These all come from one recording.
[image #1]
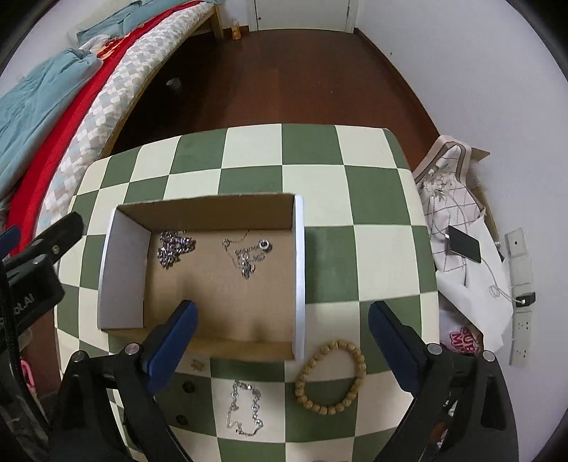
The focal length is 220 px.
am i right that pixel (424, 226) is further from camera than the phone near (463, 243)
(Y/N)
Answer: N
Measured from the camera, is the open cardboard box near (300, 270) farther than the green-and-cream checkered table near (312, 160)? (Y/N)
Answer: N
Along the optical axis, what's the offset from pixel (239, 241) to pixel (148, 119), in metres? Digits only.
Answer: 0.681
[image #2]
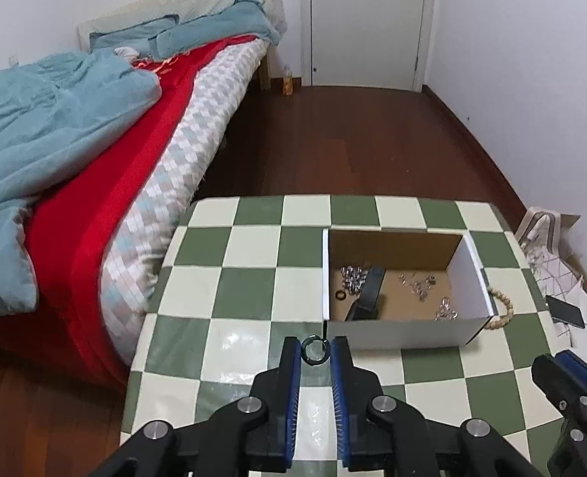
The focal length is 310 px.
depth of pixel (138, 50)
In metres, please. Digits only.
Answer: 1.520
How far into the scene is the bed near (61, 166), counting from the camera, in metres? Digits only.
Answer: 0.490
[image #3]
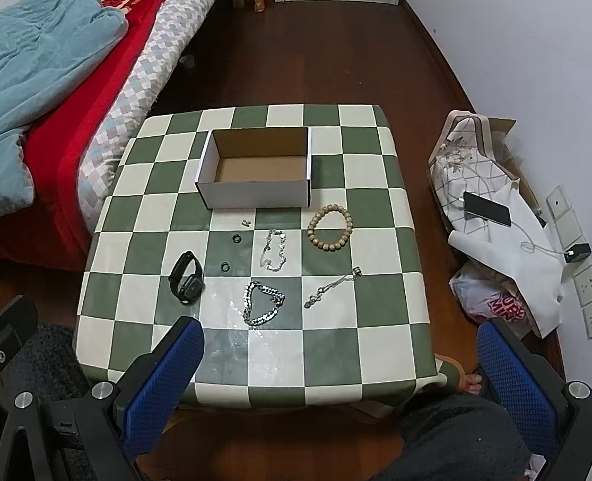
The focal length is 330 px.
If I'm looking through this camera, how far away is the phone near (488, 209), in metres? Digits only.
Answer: 0.799
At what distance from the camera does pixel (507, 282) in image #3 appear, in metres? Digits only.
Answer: 0.686
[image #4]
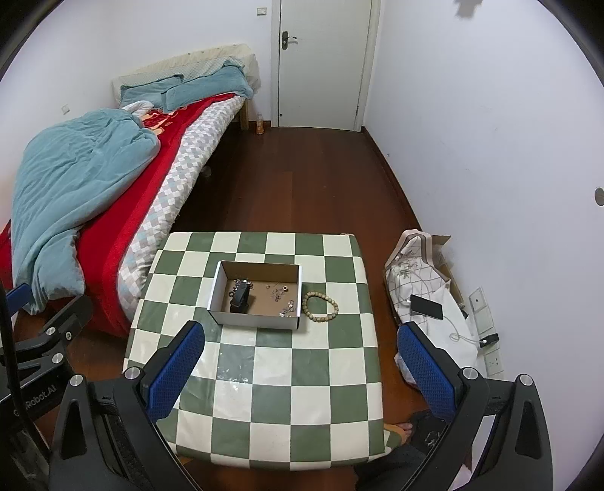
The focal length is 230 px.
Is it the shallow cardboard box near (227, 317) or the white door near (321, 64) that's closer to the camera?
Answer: shallow cardboard box
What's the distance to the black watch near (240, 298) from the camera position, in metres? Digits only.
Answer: 0.466
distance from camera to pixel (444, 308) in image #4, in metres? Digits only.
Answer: 0.788
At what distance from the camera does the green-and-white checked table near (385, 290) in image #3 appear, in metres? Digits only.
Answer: 0.468
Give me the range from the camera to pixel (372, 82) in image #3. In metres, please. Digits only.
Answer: 1.414
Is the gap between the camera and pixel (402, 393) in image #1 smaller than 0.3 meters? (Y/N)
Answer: Y
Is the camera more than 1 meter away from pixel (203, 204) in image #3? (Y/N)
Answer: N
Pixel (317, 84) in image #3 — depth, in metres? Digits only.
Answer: 1.416
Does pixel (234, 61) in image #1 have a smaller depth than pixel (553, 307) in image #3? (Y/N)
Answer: N
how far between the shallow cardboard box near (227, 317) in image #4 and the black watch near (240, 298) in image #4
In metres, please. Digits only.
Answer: 0.049
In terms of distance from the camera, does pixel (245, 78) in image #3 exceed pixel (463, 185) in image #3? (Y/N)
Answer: Y
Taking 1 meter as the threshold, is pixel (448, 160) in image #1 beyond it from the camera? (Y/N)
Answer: N
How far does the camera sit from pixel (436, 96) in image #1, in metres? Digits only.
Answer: 0.674
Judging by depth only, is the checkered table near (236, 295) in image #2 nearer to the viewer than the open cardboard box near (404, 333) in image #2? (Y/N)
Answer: N
